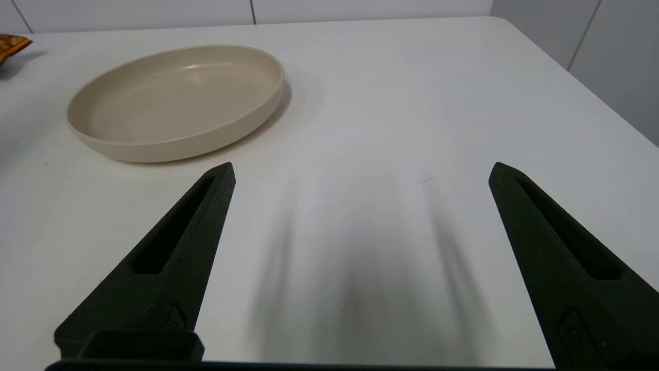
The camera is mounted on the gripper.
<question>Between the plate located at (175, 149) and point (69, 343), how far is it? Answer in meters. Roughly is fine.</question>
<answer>Measured in 3D, the distance from point (69, 343) to the plate located at (175, 149) is 0.22 meters.</answer>
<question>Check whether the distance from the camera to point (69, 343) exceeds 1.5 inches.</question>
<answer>yes</answer>
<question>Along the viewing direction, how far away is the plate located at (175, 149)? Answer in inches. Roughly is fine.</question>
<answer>Measured from the camera, the plate located at (175, 149) is 10 inches away.</answer>
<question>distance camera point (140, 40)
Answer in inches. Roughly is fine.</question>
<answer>In camera coordinates, point (140, 40) has a depth of 19 inches.</answer>
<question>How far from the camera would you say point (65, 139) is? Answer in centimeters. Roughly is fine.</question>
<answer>Point (65, 139) sits 32 centimeters from the camera.</answer>
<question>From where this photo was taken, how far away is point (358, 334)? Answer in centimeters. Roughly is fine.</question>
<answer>Point (358, 334) appears at a camera distance of 19 centimeters.</answer>
